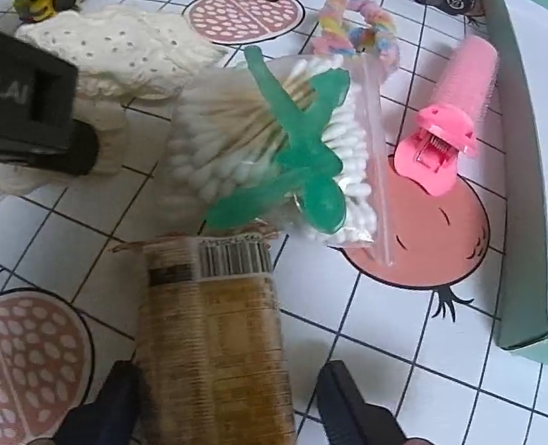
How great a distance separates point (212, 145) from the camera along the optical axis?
128mm

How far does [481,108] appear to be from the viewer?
163mm

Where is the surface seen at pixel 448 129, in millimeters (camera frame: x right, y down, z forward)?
(68, -37, 147)

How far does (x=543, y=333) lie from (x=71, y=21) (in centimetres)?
19.0

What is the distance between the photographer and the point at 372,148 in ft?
0.521

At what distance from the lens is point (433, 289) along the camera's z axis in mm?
145

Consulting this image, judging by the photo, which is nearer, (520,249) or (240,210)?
(240,210)

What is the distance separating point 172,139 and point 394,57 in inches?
4.47

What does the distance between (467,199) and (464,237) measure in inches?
0.78

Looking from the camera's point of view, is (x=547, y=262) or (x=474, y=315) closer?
(x=547, y=262)

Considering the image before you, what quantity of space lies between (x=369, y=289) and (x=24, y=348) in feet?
0.407

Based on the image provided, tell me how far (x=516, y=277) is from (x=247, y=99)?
0.120m

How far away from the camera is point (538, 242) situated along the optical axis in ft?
0.426

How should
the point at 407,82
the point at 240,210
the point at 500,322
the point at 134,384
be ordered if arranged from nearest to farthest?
the point at 134,384
the point at 240,210
the point at 500,322
the point at 407,82

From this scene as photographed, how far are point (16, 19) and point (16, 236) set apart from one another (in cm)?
17.4

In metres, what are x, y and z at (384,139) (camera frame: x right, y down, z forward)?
(0.049, -0.037, 0.174)

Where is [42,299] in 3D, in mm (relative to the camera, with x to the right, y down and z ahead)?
(-82, 26, 128)

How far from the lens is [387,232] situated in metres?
0.154

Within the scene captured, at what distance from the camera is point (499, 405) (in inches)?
4.95

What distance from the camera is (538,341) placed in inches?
4.47

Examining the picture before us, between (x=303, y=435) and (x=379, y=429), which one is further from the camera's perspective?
(x=303, y=435)

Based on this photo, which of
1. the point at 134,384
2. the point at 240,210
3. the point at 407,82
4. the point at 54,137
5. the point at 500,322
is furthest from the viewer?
the point at 407,82

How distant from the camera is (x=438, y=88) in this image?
16.7 centimetres
